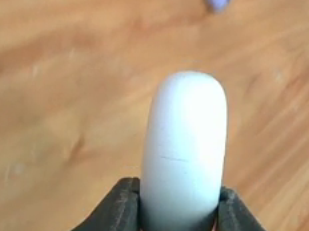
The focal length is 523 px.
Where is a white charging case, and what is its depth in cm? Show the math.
Position in the image: (184, 156)
Endpoints: (144, 155), (222, 165)
Size in pixels = √((222 − 144)² + (165 − 155)²) = 79 px
True size ≈ 1.9 cm
Distance = focal length × true size ÷ size in pixels = 523 × 1.9 ÷ 79 = 12.6 cm
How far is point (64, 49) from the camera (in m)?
0.311
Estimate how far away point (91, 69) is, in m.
0.320
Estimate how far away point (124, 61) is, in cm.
34.0
